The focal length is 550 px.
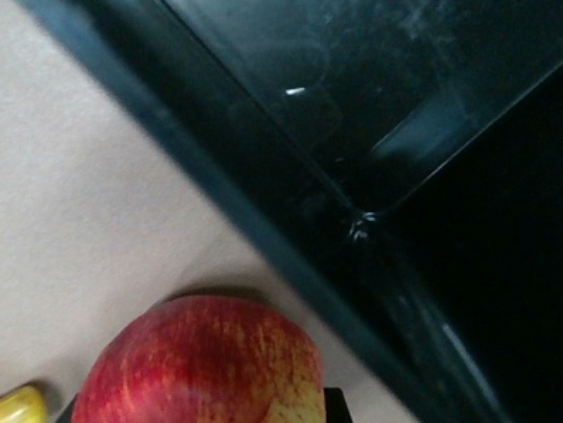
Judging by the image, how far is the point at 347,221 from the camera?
0.161m

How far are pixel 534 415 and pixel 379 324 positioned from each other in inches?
1.15

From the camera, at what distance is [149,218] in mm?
163

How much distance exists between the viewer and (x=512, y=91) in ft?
0.524

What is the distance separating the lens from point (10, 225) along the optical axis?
6.32 inches

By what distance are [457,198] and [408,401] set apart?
0.084 m

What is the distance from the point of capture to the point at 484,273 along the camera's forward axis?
0.117 metres

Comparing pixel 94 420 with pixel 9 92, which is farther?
pixel 9 92

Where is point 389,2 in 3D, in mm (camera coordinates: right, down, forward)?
(29, -57, 151)

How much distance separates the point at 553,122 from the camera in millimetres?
141

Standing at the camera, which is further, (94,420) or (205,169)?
(94,420)

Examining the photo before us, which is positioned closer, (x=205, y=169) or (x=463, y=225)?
(x=205, y=169)

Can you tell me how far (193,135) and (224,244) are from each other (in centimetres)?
10.7

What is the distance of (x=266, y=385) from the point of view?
12.3 centimetres

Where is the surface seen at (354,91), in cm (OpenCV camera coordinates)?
(2.0, -3.4, 15.7)

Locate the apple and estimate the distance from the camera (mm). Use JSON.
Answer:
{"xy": [197, 422], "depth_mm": 115}

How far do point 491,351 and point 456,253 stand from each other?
34mm

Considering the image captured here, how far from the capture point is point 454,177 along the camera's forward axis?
15.6 cm
